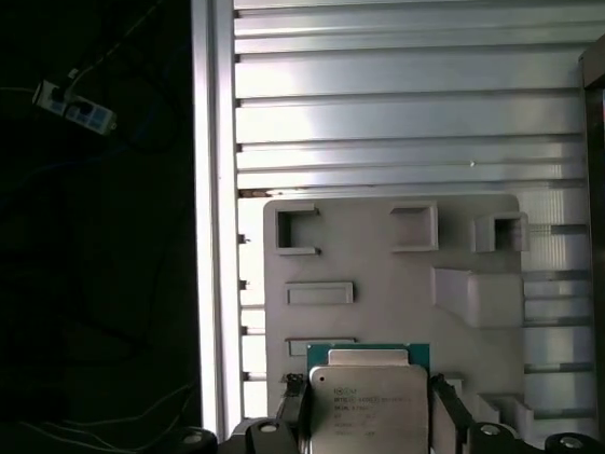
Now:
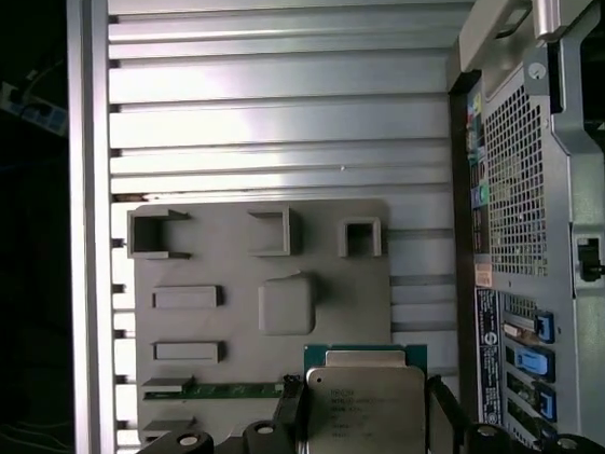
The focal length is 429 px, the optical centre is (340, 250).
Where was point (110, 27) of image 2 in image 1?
[235, 22]
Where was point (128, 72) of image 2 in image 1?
[251, 67]
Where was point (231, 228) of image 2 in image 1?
[363, 223]
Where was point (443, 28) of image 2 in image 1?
[573, 23]
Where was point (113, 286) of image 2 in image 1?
[240, 282]
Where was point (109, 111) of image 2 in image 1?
[234, 106]
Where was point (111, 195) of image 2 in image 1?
[237, 191]
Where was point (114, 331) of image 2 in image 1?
[241, 328]
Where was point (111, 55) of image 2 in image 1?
[237, 50]
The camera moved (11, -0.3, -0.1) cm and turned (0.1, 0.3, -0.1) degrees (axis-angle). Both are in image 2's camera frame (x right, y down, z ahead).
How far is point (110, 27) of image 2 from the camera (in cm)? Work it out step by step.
In image 1: (235, 22)
Lens distortion: small
Without the rotation = (235, 22) rotated by (-0.1, -0.3, 0.1) degrees = (233, 22)
Disparity in x = 233 - 110 = 123 px
Pixels from centre = 233 - 340 = -107 px
Depth = (focal length * move right - pixels from centre * move ahead) / disparity = (429 * 11 - (-107) * (-0.1)) / 123 = (4719 - 10.7) / 123 = 4708.3 / 123 = 38.3 cm
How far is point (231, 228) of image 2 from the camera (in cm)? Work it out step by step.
In image 1: (363, 223)
Lens distortion: small
Without the rotation = (363, 223) rotated by (-0.1, -0.3, 0.1) degrees = (361, 224)
Disparity in x = 361 - 231 = 130 px
Pixels from centre = 361 - 340 = 21 px
Depth = (focal length * move right - pixels from centre * move ahead) / disparity = (429 * 11 - 21 * (-0.1)) / 130 = (4719 - (-2.1)) / 130 = 4721.1 / 130 = 36.3 cm
